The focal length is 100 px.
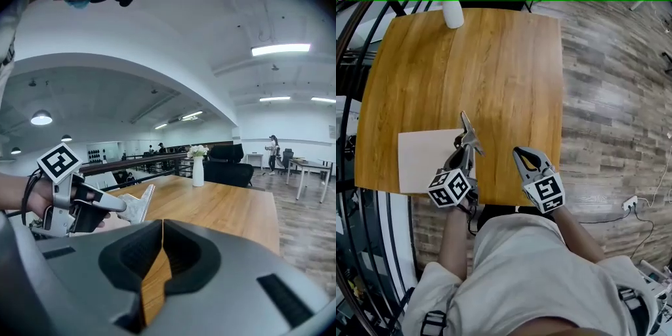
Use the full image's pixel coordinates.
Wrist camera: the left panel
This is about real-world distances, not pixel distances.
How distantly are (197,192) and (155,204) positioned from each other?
311mm

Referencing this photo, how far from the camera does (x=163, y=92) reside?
3.393 meters

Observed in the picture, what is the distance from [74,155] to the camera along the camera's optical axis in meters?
0.141

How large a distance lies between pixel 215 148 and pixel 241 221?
0.857 m

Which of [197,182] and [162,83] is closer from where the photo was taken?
[197,182]

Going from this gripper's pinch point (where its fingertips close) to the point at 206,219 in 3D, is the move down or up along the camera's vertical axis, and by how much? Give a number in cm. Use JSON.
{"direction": "down", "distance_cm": 16.0}

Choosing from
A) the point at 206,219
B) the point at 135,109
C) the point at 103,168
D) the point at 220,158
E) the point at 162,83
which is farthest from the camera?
the point at 135,109

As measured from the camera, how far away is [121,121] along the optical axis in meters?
5.188

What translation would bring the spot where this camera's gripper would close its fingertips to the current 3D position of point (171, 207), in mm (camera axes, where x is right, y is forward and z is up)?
(33, 387, -150)

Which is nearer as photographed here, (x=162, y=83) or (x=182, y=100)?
(x=162, y=83)

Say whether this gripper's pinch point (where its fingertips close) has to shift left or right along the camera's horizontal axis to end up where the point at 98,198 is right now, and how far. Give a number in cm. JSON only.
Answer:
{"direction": "left", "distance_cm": 11.2}

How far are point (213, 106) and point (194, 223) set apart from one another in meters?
2.863

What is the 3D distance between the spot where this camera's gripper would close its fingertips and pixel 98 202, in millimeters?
120

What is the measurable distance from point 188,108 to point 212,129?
5.683ft

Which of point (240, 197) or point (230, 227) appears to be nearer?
point (230, 227)

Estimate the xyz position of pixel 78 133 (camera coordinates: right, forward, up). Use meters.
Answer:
(-4.470, 3.816, 1.762)

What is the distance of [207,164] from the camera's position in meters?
1.157

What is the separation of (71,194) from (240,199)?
0.706 meters

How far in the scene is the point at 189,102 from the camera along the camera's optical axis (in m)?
4.141

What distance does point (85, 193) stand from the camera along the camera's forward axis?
5.56 inches

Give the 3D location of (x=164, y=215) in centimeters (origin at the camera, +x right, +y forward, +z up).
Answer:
(-1.5, 42.7, -21.9)

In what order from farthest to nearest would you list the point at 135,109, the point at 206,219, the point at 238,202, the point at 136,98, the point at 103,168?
1. the point at 135,109
2. the point at 136,98
3. the point at 103,168
4. the point at 238,202
5. the point at 206,219

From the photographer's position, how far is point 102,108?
3622 millimetres

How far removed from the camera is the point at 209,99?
6.742 ft

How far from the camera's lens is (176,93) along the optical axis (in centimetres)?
330.9

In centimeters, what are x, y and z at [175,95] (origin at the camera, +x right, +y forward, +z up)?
(32.2, 340.4, 284.3)

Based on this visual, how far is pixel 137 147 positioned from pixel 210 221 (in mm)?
5977
